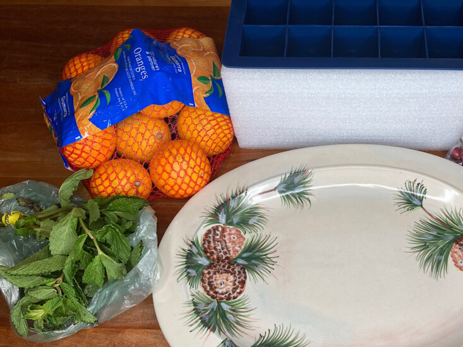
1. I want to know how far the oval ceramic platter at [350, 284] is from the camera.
It's 963 millimetres away.
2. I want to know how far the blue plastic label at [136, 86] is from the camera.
It's 969 millimetres away.
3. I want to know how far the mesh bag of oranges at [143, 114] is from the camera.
It's 1010 millimetres away.
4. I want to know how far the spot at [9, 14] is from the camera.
It's 1212 millimetres away.
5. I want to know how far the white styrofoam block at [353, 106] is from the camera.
It's 999 millimetres away.
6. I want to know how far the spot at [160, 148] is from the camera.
It's 1003 millimetres away.
